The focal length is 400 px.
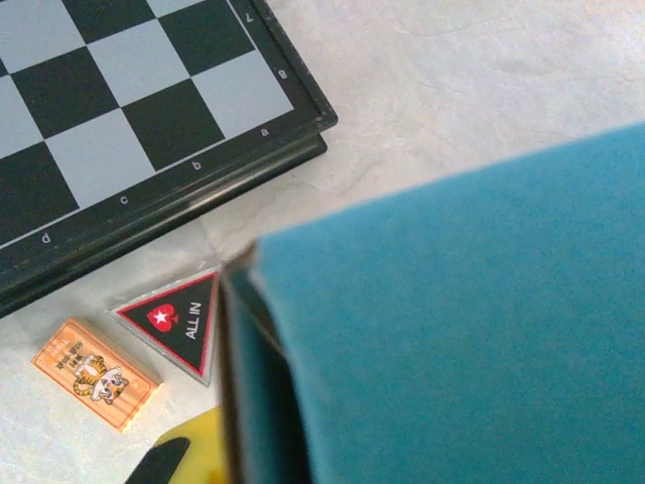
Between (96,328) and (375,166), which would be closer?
(96,328)

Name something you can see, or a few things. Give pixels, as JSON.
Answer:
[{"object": "paper box", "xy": [454, 323]}]

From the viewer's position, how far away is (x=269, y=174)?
0.244 metres

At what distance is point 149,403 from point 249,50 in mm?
202

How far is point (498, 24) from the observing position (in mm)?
294

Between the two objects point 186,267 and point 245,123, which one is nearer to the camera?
point 245,123

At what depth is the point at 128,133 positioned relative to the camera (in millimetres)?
201

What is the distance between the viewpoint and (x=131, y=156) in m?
0.199

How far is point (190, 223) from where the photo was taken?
23.7 cm

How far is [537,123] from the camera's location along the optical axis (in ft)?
0.927

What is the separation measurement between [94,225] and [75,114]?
0.059 meters

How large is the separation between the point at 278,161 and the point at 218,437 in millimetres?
193

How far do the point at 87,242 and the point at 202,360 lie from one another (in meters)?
0.085

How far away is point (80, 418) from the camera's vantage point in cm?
21.0

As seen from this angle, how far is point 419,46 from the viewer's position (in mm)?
281

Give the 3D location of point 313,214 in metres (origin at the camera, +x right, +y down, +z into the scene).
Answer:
(-0.002, -0.018, 0.248)

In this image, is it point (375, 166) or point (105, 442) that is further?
point (375, 166)

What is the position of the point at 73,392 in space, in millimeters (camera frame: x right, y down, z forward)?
(-124, 76, 199)
